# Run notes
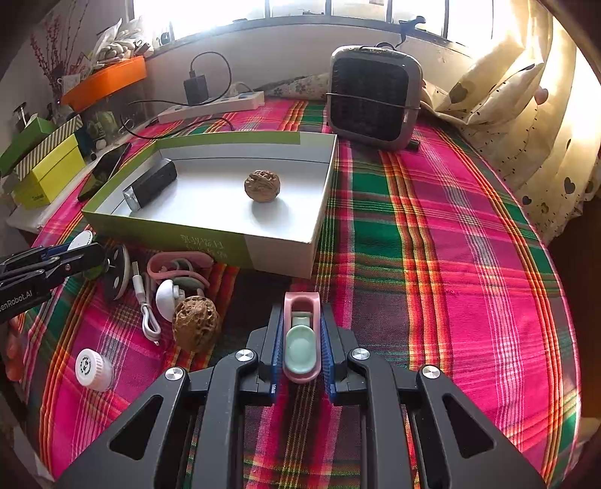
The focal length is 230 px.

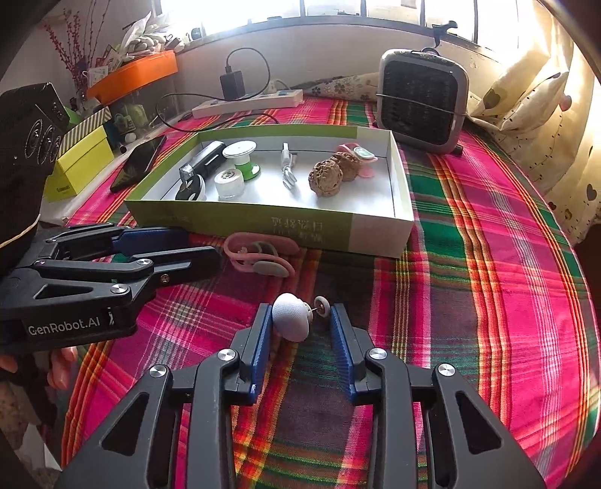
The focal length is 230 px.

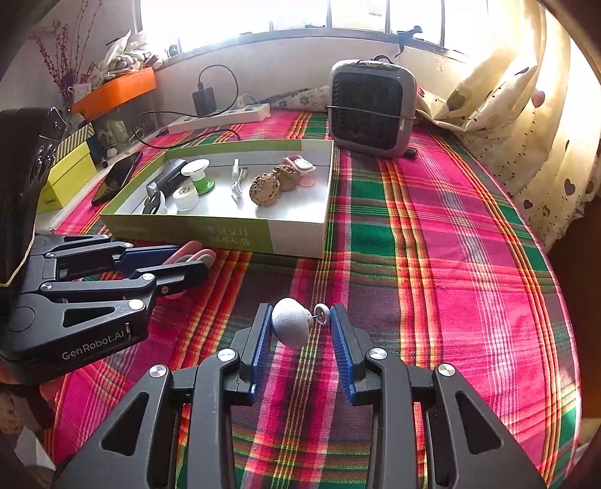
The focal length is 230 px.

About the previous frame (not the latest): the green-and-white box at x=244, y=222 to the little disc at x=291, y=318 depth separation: 5 centimetres
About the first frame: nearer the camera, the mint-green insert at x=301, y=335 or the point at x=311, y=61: the mint-green insert at x=301, y=335
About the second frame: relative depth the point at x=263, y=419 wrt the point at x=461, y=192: -10 centimetres
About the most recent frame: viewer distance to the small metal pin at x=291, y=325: 10 centimetres
